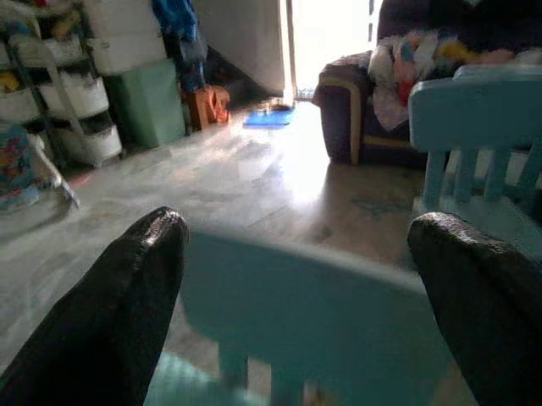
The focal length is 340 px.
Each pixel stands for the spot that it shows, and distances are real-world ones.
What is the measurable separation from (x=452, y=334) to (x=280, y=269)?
32.2 cm

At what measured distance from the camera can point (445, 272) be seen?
0.084 m

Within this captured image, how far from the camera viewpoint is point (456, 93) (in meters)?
0.908

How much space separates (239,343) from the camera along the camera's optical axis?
0.493 m

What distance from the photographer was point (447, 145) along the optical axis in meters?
0.968

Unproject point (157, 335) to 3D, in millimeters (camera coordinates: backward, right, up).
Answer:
(-77, -26, -30)

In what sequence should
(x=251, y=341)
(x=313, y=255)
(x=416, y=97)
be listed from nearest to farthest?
(x=313, y=255) → (x=251, y=341) → (x=416, y=97)

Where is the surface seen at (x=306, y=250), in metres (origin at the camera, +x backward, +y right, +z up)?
(-0.390, 0.040, -0.055)

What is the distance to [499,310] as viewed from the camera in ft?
0.216

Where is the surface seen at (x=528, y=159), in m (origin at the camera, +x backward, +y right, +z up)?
(-1.049, 0.786, 0.132)

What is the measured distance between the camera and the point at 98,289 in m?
0.063

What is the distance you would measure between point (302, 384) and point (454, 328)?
440mm

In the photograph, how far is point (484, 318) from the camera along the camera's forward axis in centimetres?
7.0

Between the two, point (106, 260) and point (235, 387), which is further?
point (235, 387)

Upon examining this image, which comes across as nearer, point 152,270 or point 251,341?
point 152,270

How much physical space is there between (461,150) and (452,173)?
0.199m

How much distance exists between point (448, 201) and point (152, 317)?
1.149 metres

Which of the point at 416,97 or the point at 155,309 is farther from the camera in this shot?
the point at 416,97

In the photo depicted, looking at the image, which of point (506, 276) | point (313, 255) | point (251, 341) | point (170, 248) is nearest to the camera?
point (506, 276)

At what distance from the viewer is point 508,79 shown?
35.23 inches

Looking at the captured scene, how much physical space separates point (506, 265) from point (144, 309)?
7.3 centimetres

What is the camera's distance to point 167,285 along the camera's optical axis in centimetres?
8.4
